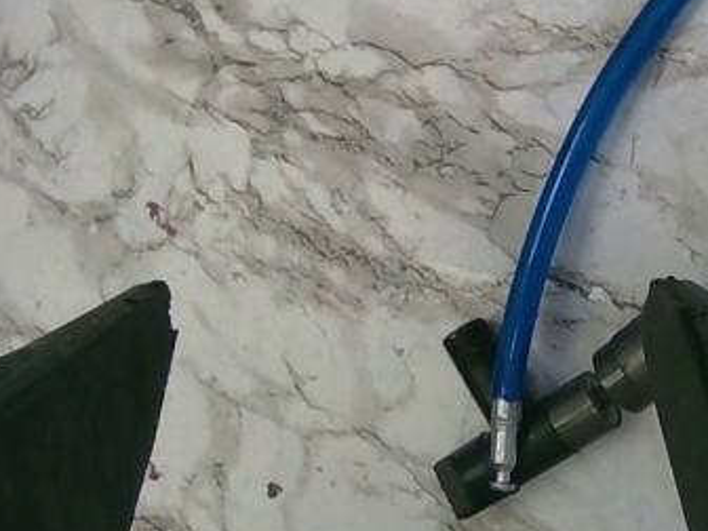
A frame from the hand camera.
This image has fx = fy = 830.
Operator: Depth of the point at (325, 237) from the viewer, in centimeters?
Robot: 37.9 cm from the camera.
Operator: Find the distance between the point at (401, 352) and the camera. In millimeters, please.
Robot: Close to 361 mm.
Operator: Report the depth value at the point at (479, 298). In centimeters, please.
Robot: Depth: 33.9 cm.
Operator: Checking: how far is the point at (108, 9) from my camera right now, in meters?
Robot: I'd say 0.445 m.
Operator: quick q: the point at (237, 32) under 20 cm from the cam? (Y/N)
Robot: N
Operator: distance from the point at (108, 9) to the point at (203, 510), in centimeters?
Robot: Roughly 26.5 cm.
